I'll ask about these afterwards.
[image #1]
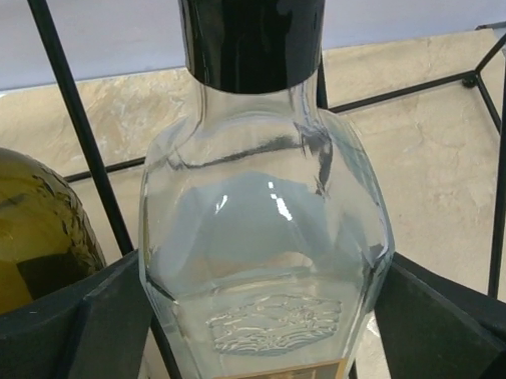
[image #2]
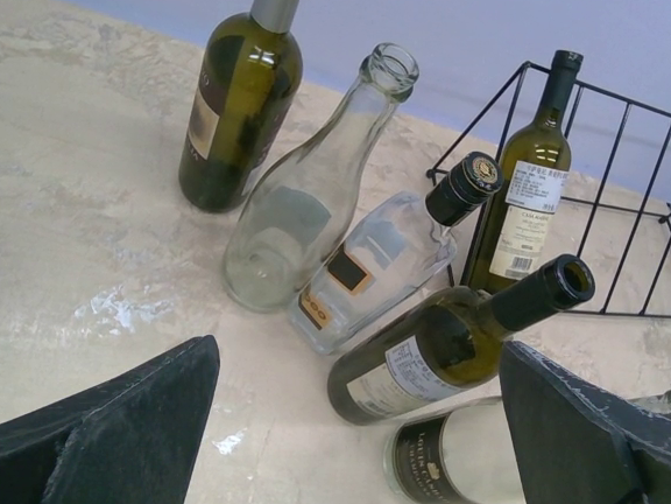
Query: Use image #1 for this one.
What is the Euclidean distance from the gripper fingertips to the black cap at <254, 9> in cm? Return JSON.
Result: {"value_cm": 9.0}
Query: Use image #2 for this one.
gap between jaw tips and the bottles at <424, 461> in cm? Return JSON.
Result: {"value_cm": 30.5}
